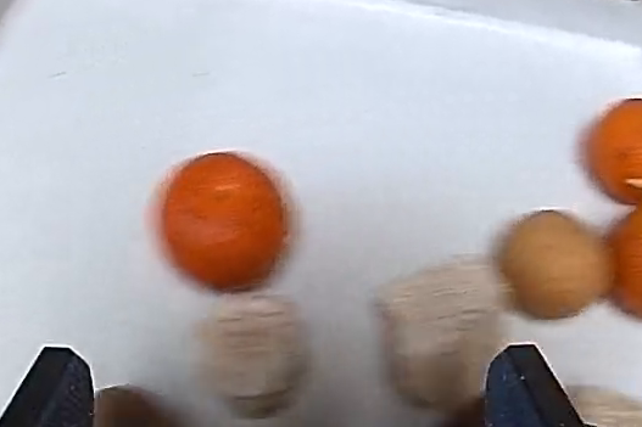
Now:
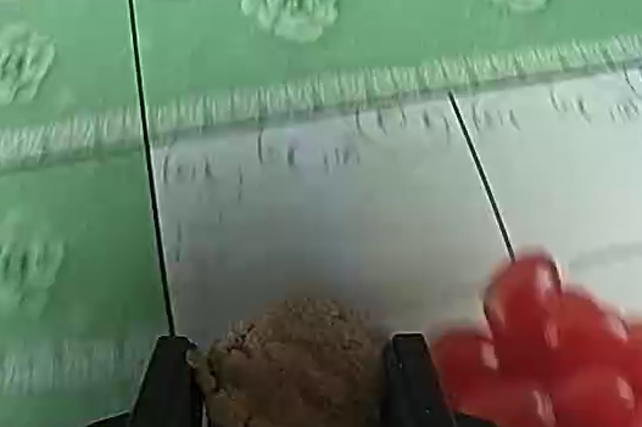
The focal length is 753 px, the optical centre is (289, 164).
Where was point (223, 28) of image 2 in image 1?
out of view
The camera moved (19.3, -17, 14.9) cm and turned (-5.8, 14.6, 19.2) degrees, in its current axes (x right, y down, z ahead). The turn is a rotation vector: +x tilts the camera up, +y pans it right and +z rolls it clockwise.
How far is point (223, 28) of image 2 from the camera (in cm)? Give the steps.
In image 1: out of view, so can't triangulate
Depth by eye ≈ 17.6 cm
